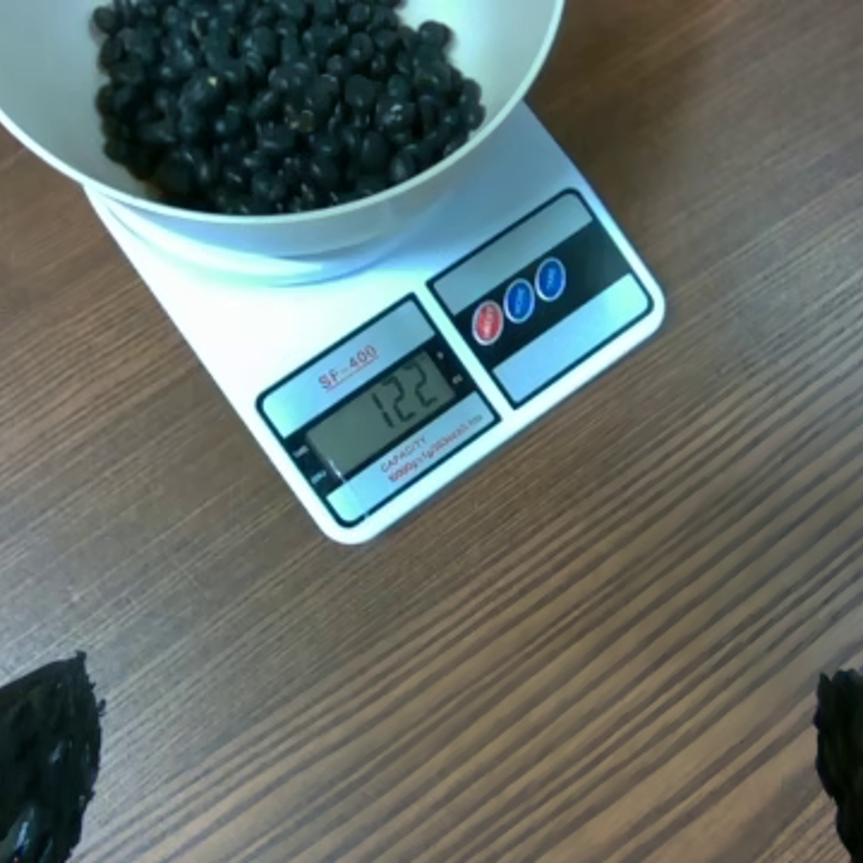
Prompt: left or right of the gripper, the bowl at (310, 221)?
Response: left

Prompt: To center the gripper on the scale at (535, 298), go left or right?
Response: right

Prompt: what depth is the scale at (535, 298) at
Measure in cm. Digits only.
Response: 28.2

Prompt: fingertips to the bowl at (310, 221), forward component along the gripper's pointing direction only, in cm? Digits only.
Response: 12.8

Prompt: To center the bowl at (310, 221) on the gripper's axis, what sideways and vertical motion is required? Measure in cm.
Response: left: 4.1 / up: 3.4

